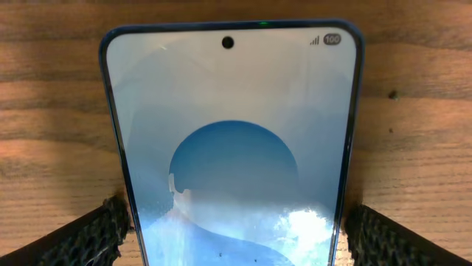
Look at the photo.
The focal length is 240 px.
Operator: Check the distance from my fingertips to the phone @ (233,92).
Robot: approx 5.1 centimetres
